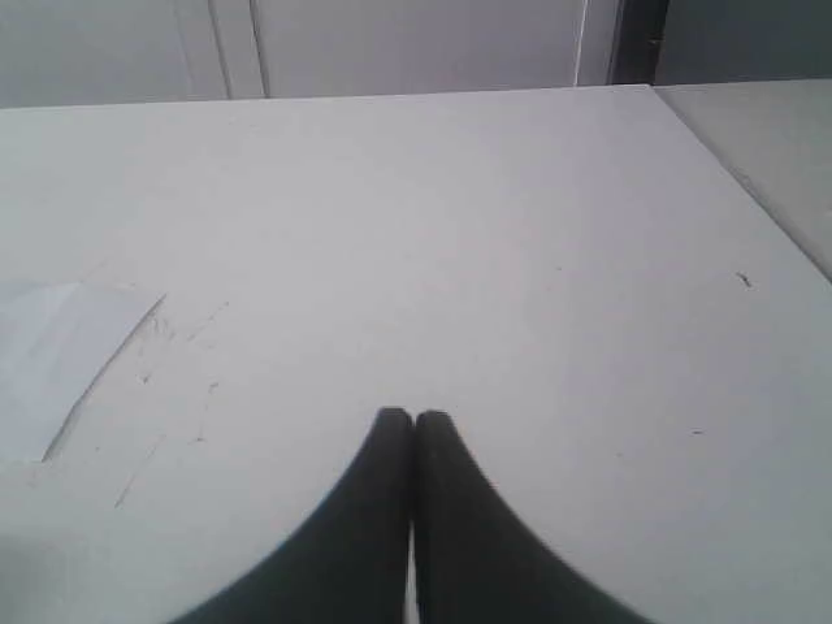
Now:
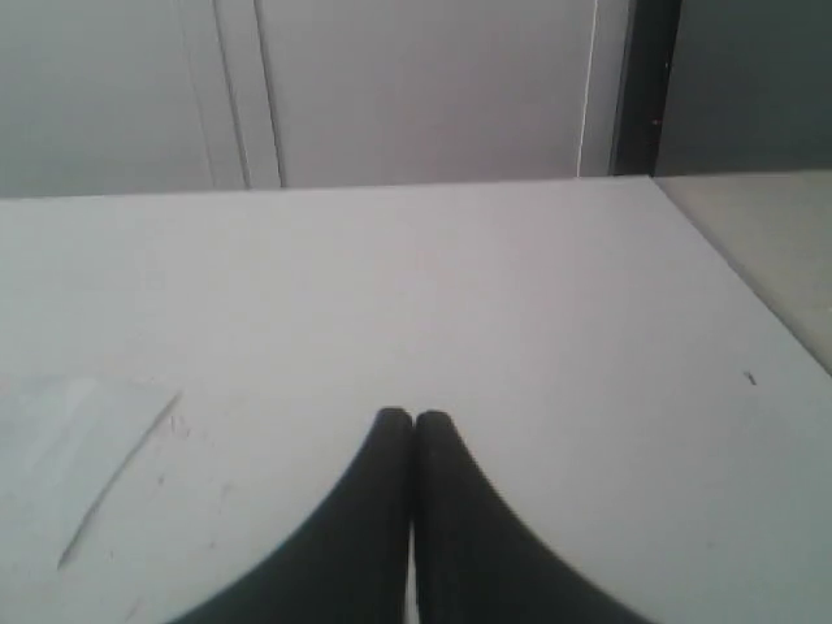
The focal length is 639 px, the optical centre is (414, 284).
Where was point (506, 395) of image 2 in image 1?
[496, 299]
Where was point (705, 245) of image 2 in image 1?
[704, 151]
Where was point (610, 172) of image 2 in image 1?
[608, 81]
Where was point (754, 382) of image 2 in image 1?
[749, 284]
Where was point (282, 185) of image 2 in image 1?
[266, 93]
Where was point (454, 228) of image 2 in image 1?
[445, 134]
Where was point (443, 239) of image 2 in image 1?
[434, 145]
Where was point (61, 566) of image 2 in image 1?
[47, 460]
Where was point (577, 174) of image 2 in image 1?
[575, 83]
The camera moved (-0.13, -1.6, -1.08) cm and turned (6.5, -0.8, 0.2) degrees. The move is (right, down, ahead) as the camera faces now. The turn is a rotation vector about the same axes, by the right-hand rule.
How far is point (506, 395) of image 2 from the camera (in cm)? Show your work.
Same point in image 1: (496, 299)
Lens distortion: small
Corrected for the turn = (496, 299) rotated by (-6.5, 0.8, -0.2) degrees = (506, 372)
Parallax in y = 372 - 395 = -23 px
Pixels from centre = 372 - 284 = 88 px
Depth = (focal length × move down - pixels from centre × move ahead) / parallax = (639 × (-1.6) - 88 × (-1.08)) / (-23) = (-1022.4 - (-95.04)) / (-23) = -927.36 / (-23) = 40.3 cm
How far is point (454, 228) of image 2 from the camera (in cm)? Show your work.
Same point in image 1: (445, 134)
Lens distortion: small
Corrected for the turn = (445, 134) rotated by (-6.5, 0.8, -0.2) degrees = (453, 209)
Parallax in y = 209 - 228 = -19 px
Pixels from centre = 209 - 284 = -75 px
Depth = (focal length × move down - pixels from centre × move ahead) / parallax = (639 × (-1.6) - (-75) × (-1.08)) / (-19) = (-1022.4 - 81) / (-19) = -1103.4 / (-19) = 58.1 cm
